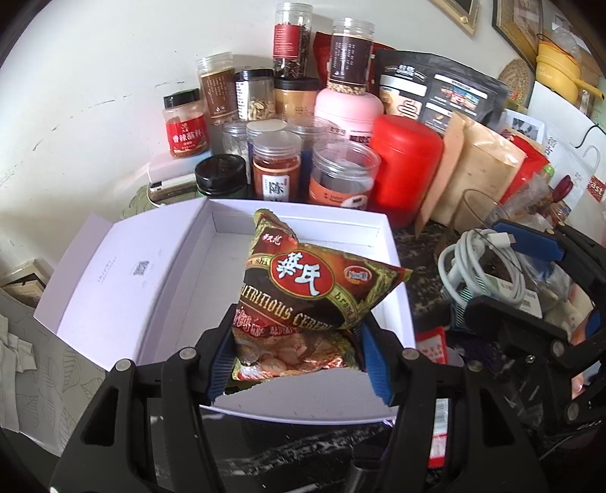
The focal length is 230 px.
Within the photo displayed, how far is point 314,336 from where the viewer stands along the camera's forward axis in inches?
3.69

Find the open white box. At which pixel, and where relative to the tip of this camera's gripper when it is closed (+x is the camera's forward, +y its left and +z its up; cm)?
(181,265), offset (8.7, 12.2, 1.3)

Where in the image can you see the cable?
(480,269)

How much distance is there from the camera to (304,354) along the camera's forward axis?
9.1 cm

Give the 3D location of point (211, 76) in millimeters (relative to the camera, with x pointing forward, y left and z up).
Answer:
(263, 133, 252)

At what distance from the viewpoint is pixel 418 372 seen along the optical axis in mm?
63

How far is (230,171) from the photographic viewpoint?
0.283 metres

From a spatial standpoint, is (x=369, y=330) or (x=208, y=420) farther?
(x=208, y=420)

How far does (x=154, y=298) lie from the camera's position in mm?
175

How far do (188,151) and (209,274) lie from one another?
204mm

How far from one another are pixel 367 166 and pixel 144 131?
15.10 inches

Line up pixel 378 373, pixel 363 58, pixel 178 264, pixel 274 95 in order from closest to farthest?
pixel 378 373, pixel 178 264, pixel 363 58, pixel 274 95

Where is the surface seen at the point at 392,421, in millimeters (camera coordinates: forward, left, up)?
(162, -89, -169)

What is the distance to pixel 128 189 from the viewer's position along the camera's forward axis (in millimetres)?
376

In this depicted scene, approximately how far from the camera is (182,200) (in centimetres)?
35.5

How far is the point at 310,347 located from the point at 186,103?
0.364 m

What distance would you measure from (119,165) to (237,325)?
0.446m

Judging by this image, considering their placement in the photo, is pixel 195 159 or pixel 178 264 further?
pixel 195 159

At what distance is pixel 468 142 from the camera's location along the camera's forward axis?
9.22 inches
